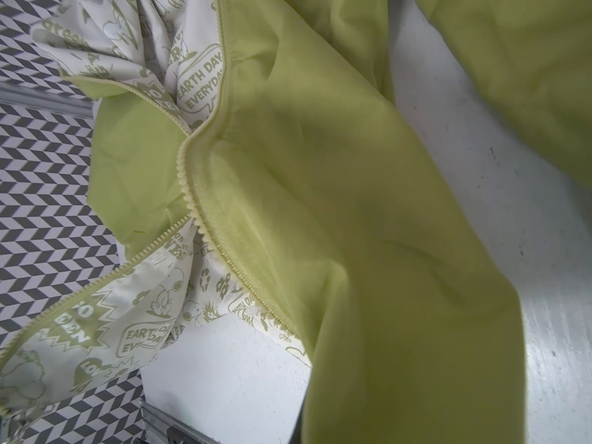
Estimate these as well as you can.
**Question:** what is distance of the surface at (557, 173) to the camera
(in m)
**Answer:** about 0.111 m

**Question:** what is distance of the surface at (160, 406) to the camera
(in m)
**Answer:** about 0.568 m

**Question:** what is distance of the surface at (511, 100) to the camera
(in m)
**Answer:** about 0.123 m

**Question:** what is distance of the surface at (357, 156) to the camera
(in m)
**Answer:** about 0.146 m

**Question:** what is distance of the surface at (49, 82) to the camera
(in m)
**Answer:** about 0.630 m

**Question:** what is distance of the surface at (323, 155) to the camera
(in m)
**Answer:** about 0.152 m

